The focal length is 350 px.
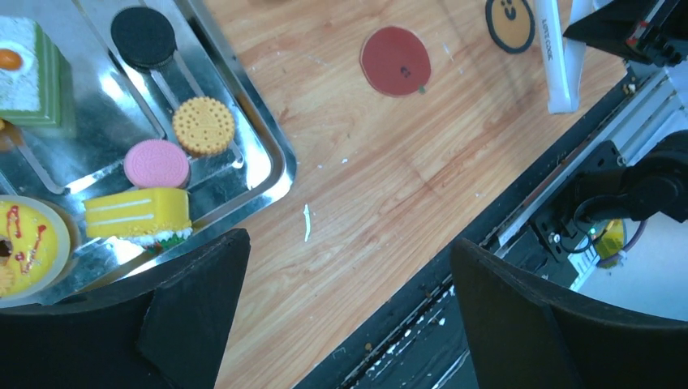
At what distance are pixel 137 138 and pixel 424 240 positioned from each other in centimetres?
28.2

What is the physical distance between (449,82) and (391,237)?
7.72 inches

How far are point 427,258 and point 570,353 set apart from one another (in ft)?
1.00

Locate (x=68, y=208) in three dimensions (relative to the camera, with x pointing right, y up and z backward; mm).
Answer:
(-212, -8, -260)

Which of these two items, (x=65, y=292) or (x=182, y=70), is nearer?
(x=65, y=292)

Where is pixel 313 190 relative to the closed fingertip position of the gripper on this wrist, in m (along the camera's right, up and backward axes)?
(-0.034, 0.026, -0.182)

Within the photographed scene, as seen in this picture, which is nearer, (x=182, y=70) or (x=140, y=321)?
(x=140, y=321)

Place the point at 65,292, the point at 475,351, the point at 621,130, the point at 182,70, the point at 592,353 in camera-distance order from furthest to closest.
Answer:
the point at 621,130
the point at 182,70
the point at 65,292
the point at 475,351
the point at 592,353

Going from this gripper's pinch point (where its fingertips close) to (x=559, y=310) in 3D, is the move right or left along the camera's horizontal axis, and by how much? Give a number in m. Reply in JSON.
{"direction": "right", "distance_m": 0.044}

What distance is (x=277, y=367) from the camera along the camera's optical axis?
30.3 cm

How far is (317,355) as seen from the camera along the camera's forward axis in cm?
31.7

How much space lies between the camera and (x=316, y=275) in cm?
32.4

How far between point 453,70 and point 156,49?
12.14 inches

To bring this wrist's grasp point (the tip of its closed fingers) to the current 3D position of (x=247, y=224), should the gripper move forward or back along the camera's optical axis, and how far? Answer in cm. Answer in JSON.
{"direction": "forward", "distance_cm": 15.7}

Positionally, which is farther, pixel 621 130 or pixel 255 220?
pixel 621 130

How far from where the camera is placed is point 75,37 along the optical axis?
10.72 inches

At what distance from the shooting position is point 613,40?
1.102 ft

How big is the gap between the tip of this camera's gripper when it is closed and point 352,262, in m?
0.19

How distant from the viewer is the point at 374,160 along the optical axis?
35.9 cm

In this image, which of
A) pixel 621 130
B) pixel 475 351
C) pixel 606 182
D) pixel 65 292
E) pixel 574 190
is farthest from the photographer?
pixel 621 130

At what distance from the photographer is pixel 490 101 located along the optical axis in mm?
425

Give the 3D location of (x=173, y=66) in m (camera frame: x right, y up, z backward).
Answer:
(-0.151, 0.113, -0.296)

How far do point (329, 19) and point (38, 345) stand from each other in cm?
36.8

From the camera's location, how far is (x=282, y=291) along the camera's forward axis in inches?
12.26

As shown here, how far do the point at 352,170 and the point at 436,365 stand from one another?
0.717ft

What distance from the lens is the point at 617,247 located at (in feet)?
1.58

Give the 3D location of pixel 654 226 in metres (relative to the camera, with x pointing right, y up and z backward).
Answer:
(0.457, -0.042, -0.519)
